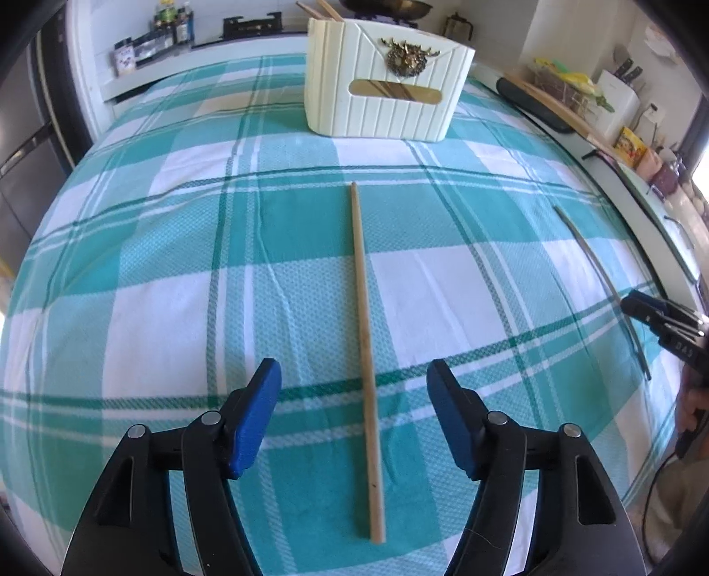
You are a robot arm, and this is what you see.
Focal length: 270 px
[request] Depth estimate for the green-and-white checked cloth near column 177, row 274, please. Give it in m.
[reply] Around 0.148 m.
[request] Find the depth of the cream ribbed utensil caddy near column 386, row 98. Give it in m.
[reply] Around 0.214 m.
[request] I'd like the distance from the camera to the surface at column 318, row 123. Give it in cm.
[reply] Around 23.6 cm.
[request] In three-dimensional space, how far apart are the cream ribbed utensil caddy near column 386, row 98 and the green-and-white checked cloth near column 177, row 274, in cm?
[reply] Around 23.7 cm.
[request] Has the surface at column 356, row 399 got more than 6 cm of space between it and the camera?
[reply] Yes.
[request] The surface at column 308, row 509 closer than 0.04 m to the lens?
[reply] No.
